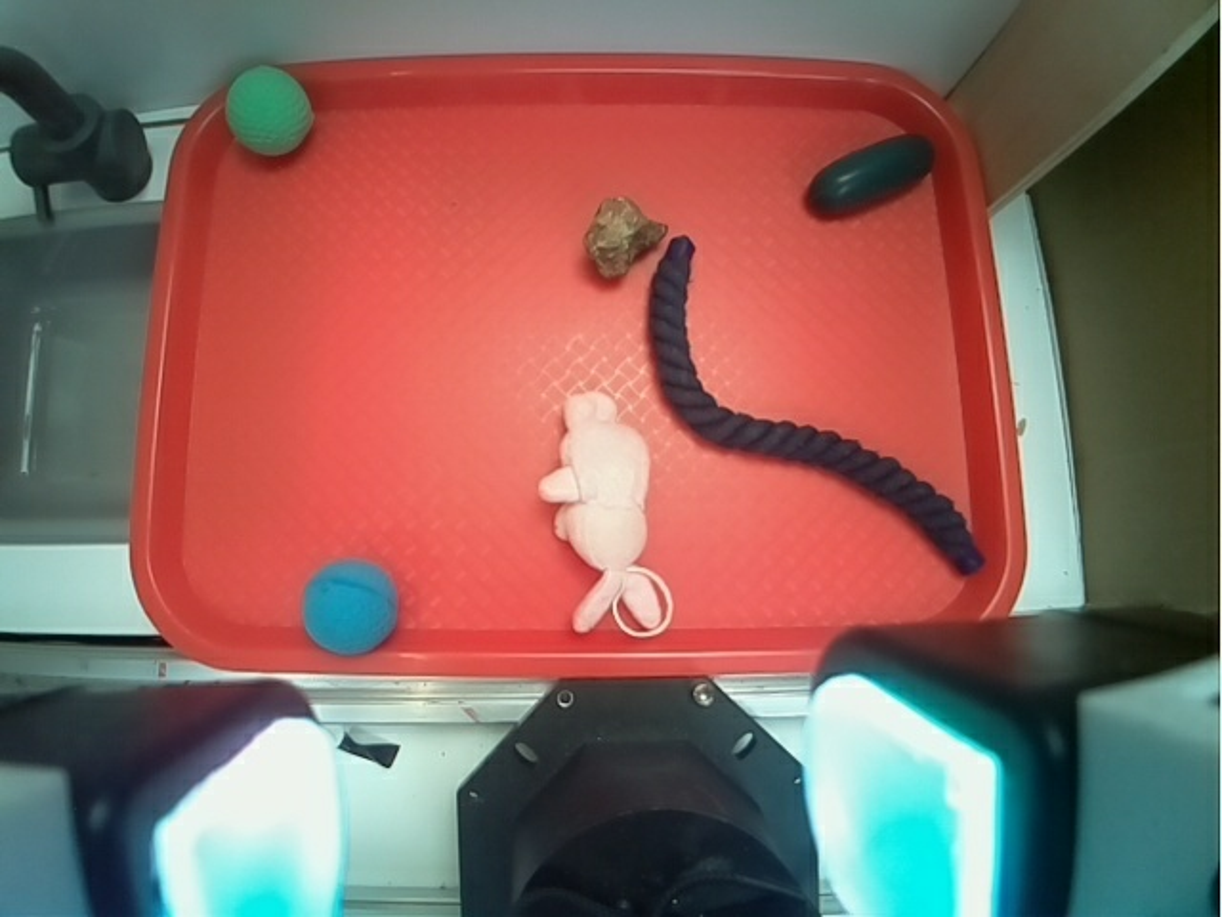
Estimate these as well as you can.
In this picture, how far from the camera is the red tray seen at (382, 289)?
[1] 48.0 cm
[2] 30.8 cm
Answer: 2
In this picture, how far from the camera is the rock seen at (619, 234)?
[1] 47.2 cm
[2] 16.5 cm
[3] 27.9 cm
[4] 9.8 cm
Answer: 3
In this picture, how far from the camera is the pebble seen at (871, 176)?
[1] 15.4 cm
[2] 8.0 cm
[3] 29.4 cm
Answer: 3
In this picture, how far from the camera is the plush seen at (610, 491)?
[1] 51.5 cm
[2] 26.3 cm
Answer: 2
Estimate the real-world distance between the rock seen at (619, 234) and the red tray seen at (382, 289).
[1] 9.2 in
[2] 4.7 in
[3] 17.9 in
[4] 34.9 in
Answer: 2
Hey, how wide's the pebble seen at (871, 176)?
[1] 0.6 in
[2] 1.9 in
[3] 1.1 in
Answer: 3
